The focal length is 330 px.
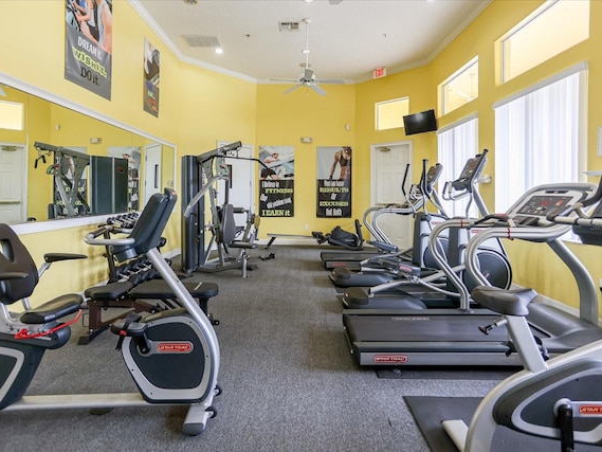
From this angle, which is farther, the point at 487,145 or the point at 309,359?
the point at 487,145

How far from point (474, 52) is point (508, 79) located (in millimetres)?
1016

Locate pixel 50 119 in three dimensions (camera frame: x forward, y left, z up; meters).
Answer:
(3.02, 2.32, 0.99)

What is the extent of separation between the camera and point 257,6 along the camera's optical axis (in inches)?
189

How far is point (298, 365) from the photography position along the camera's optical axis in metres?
2.31

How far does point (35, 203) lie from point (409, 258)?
426 cm

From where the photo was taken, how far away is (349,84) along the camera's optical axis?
25.8ft

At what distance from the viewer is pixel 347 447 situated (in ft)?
5.10

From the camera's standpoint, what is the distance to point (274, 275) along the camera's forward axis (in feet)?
16.5

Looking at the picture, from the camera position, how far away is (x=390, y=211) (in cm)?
478

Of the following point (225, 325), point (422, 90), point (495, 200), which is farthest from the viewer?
point (422, 90)

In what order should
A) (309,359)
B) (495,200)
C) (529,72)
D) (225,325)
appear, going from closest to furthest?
(309,359) → (225,325) → (529,72) → (495,200)

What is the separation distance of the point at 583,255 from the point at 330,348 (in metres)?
2.43

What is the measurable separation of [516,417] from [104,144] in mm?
4477

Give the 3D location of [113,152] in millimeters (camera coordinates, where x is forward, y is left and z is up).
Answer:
(4150, 2369, 923)

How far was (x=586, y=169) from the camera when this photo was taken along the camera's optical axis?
10.0 ft

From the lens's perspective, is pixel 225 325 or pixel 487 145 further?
pixel 487 145

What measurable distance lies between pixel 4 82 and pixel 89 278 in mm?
2091

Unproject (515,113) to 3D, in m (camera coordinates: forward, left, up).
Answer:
(4.17, -2.63, 1.38)

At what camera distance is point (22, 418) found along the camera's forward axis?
66.6 inches

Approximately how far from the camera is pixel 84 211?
143 inches

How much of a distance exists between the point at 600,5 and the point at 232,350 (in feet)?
13.6
